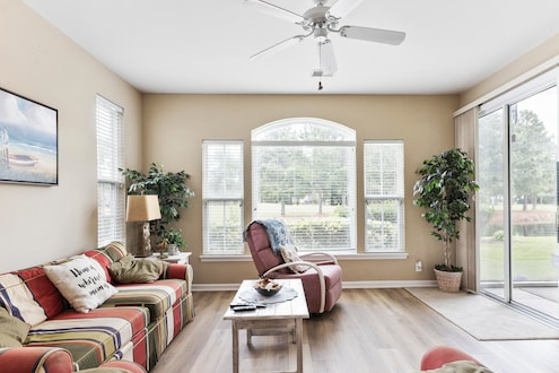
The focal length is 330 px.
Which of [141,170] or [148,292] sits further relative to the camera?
[141,170]

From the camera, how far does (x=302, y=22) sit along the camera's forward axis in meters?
2.48

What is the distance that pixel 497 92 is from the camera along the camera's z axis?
383 centimetres

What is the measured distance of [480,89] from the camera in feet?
14.2

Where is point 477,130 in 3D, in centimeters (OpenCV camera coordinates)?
(263, -73, 433)

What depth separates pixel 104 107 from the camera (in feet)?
13.1

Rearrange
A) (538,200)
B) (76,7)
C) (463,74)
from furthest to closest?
(463,74) > (538,200) > (76,7)

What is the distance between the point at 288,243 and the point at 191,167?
185cm

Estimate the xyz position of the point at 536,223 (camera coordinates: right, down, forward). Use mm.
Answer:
(2837, 407, 3503)

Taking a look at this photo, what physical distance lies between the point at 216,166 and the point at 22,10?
8.67ft

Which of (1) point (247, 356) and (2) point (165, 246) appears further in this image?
(2) point (165, 246)

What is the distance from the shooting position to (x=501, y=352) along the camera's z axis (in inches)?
102

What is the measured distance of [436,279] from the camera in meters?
4.67

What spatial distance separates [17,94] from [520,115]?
479cm

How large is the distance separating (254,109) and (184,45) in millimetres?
1614

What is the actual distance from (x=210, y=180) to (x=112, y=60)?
187cm

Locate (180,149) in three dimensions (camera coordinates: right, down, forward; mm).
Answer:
(-1418, -515, 4855)

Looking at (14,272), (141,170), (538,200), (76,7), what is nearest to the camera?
(14,272)

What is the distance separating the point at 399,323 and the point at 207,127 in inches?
140

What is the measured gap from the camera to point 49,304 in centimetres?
234

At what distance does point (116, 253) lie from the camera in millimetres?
3397

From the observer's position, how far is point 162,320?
276 cm

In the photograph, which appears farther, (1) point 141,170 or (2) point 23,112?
(1) point 141,170
